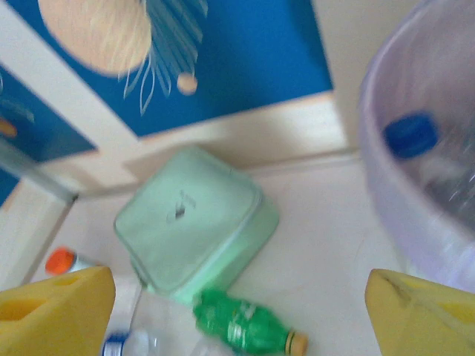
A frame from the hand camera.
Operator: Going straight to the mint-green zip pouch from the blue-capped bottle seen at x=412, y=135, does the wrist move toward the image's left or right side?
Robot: Left.
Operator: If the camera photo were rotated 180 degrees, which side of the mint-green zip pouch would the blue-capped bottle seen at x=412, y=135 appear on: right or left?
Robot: Left.
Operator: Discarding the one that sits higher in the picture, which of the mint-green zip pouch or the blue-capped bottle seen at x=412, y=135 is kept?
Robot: The mint-green zip pouch.
